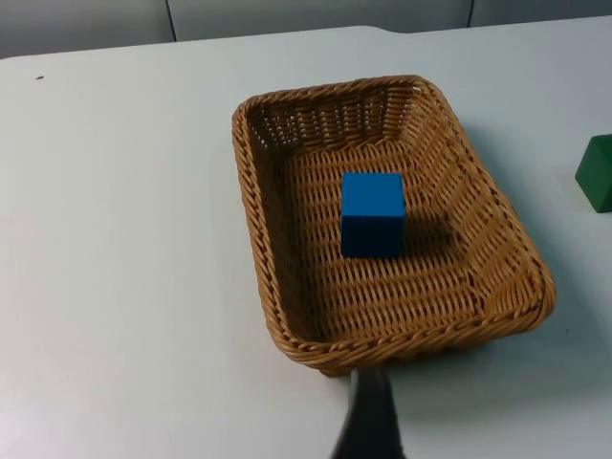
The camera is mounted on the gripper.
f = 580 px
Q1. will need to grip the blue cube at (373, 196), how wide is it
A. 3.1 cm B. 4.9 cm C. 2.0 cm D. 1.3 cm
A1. B.

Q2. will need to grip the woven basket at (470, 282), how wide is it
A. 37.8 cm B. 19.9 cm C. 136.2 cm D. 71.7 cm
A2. B.

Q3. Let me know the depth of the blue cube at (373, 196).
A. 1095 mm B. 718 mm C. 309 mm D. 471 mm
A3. D.

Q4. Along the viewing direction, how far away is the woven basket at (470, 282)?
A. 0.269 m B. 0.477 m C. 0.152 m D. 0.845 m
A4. B.

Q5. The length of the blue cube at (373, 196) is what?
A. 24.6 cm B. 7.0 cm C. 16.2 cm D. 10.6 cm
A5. B.

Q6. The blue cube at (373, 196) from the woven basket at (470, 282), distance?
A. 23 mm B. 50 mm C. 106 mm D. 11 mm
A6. C.

